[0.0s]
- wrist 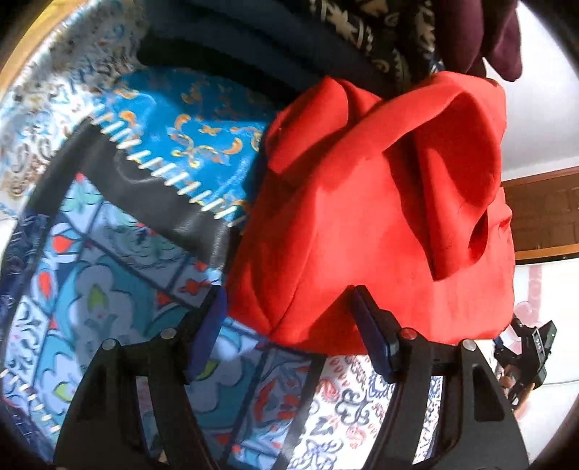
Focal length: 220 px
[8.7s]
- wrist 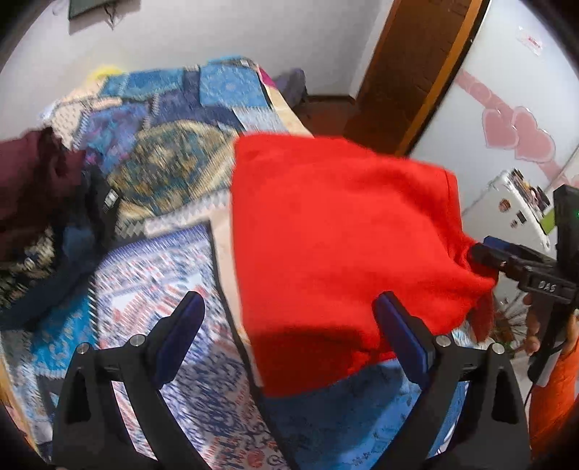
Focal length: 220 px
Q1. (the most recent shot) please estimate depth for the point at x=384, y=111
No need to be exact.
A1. ~1655mm

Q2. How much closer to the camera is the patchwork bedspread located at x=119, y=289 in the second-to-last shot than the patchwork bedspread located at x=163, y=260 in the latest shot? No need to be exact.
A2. 117mm

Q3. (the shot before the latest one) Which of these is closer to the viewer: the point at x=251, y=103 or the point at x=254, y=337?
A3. the point at x=254, y=337

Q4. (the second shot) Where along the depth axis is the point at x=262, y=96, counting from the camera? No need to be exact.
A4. ~552mm

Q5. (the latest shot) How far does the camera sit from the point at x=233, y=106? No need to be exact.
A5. ~491mm

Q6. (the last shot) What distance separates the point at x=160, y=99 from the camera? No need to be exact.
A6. ~396mm

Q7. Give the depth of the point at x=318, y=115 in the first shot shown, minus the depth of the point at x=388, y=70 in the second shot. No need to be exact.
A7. -1284mm

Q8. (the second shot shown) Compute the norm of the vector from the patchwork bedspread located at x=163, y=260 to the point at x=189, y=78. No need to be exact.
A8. ~516mm

